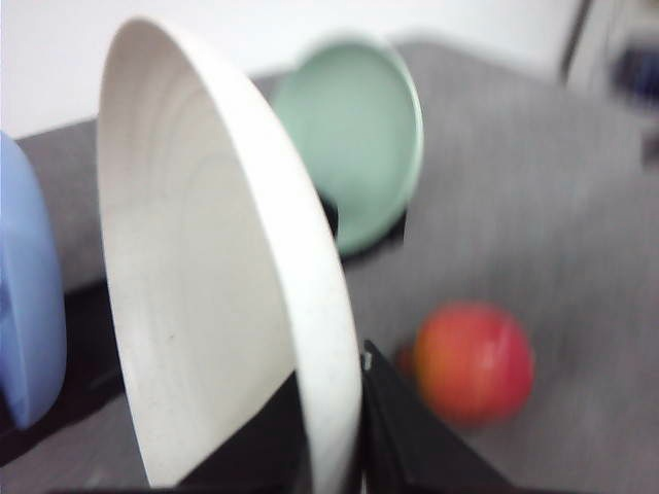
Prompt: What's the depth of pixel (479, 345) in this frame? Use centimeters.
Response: 29.8 centimeters

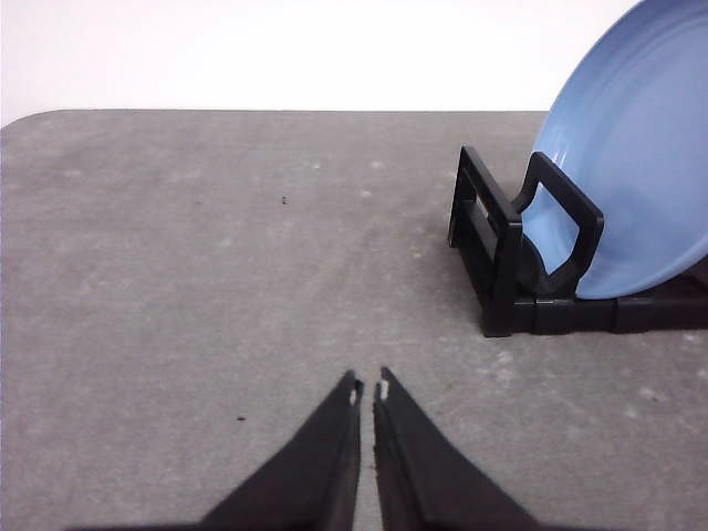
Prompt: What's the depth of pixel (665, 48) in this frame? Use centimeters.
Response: 32.6 centimeters

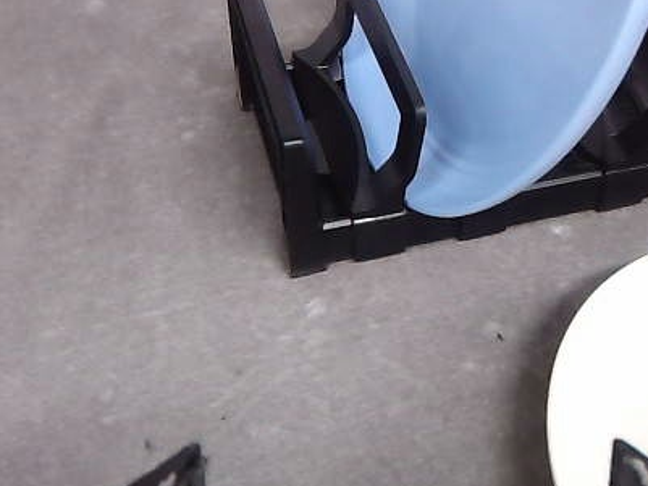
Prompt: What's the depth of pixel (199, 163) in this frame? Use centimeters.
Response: 36.6 centimeters

